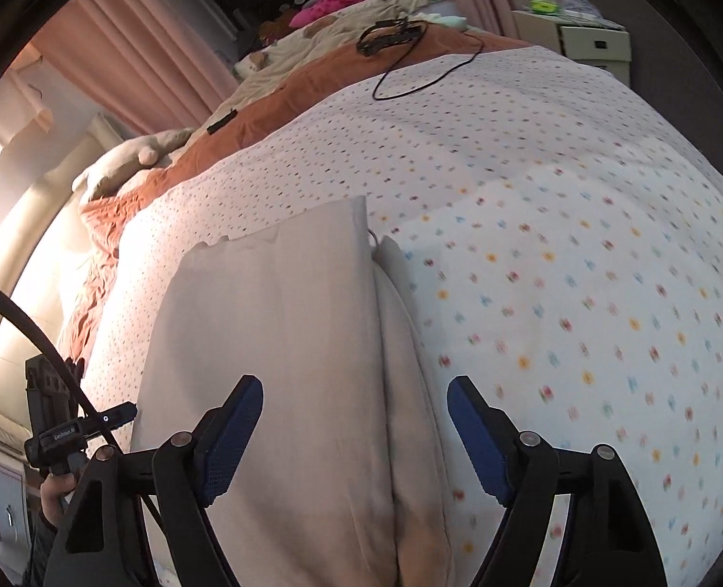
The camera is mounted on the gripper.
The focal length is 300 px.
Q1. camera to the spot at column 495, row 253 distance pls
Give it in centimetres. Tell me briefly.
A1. It's about 26.2 centimetres away.

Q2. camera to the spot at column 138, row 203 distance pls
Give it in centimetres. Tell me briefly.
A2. It's about 77.9 centimetres away.

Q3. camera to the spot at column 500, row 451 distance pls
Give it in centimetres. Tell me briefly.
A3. It's about 6.7 centimetres away.

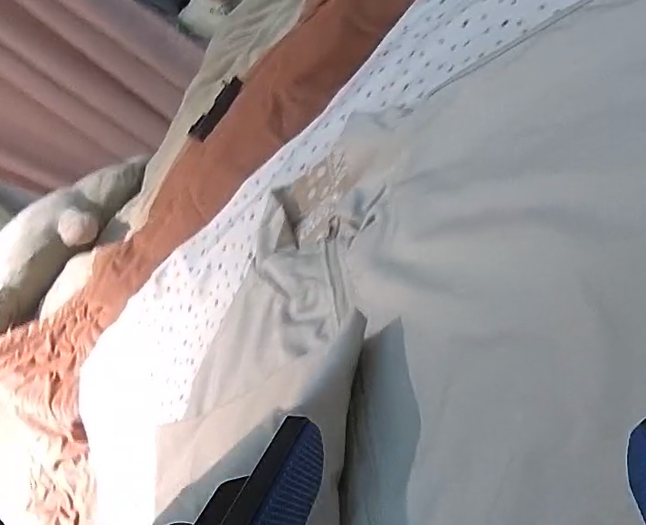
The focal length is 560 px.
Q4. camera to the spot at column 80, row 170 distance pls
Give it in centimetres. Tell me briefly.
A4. It's about 153.2 centimetres away.

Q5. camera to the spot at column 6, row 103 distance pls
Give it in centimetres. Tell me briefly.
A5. It's about 135.1 centimetres away.

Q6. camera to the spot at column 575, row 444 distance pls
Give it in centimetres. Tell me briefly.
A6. It's about 20.4 centimetres away.

